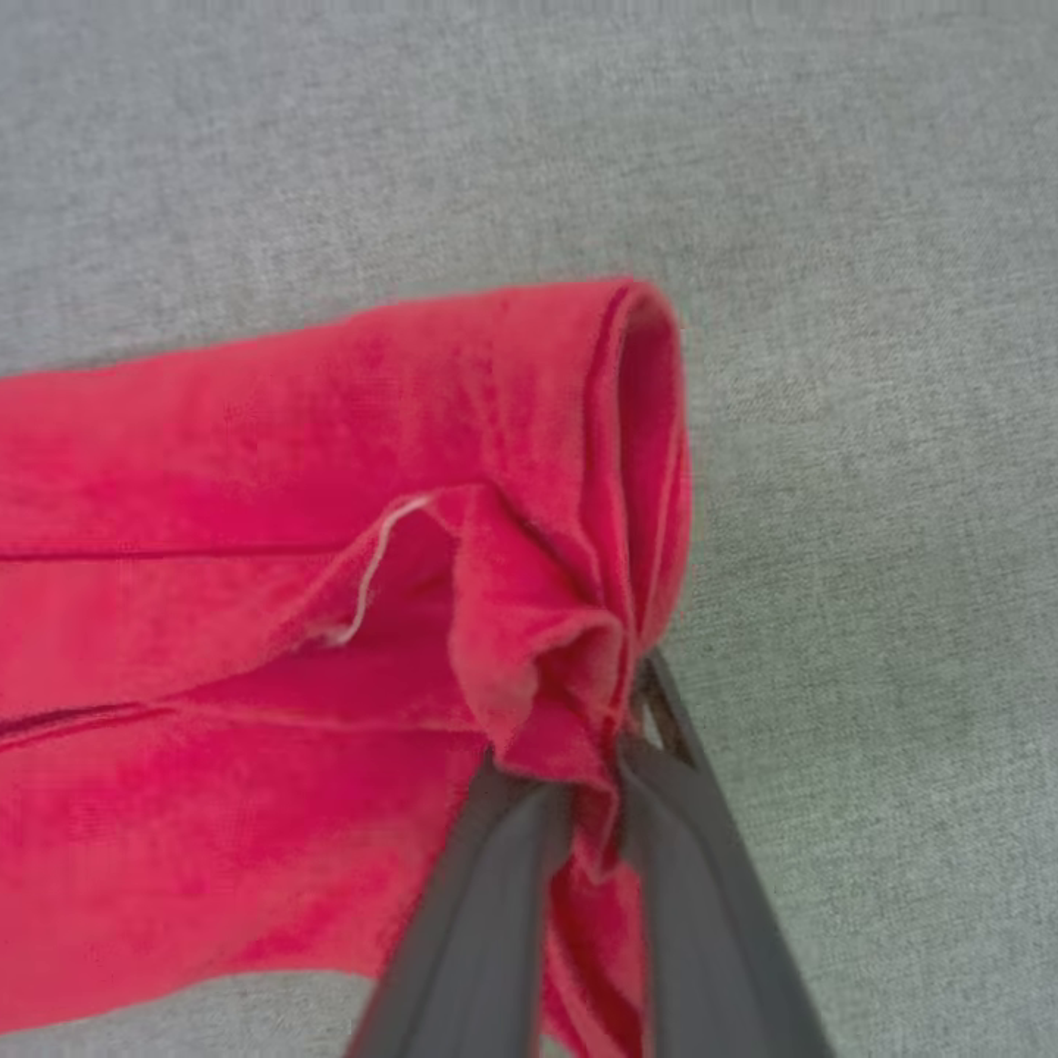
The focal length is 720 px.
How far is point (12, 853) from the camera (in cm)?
13.6
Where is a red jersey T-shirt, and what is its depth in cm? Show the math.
Location: (160, 588)
Endpoints: (168, 356), (168, 992)
Span in the image = 992 - 356 = 636 px
Physical span ≈ 12.3 cm
Depth = focal length × physical span / span in the image = 720 × 12.3 / 636 = 13.9 cm
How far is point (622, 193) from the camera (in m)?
0.152
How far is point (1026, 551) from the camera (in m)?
0.149
